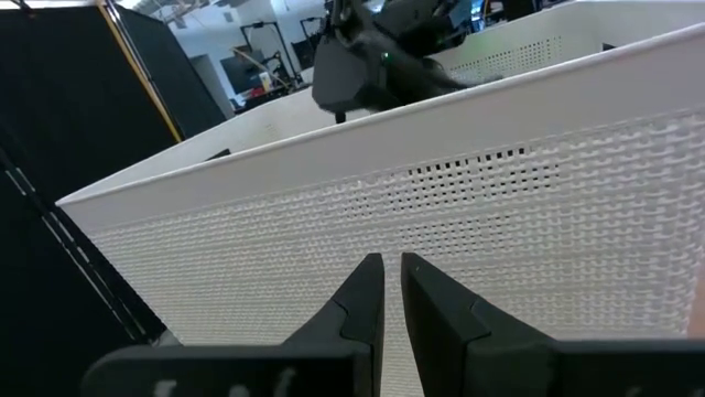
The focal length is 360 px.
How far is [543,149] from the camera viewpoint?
0.133m

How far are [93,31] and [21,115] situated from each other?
559 millimetres

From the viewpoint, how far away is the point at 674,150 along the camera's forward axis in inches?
4.78

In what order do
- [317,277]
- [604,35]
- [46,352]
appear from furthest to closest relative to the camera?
[46,352]
[604,35]
[317,277]

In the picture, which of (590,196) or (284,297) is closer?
(590,196)

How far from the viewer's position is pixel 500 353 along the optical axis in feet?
0.158

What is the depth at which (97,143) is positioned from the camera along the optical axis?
69.79 inches

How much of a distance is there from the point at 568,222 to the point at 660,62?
6.3 cm

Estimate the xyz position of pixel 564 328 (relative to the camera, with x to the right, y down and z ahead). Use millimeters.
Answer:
(103, 62, 174)

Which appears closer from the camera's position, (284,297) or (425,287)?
(425,287)

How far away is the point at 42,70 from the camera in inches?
65.18

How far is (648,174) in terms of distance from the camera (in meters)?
0.128

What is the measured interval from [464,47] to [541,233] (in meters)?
0.282

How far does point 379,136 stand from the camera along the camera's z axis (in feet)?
0.481

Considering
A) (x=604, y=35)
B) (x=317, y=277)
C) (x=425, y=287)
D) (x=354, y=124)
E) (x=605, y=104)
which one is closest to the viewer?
(x=425, y=287)

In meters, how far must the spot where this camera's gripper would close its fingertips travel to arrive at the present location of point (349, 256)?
0.081

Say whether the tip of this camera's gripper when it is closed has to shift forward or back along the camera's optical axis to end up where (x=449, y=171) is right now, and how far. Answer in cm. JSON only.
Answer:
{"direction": "forward", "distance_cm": 3.7}

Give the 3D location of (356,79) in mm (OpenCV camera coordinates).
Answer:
(1, -83, 243)

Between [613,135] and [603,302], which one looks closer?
[613,135]

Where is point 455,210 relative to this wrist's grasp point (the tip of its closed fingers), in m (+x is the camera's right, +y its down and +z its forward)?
(0.034, -0.016, 0.047)

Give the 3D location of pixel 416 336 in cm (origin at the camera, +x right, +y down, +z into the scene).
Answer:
(1.5, 3.4, 8.9)

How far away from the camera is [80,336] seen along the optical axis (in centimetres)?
175.2

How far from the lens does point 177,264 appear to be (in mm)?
238

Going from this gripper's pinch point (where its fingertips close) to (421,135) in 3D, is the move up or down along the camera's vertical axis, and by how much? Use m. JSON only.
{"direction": "up", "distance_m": 0.046}

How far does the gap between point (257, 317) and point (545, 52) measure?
13.97 inches

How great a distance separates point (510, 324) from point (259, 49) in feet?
15.125

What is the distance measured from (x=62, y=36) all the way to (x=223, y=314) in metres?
2.178
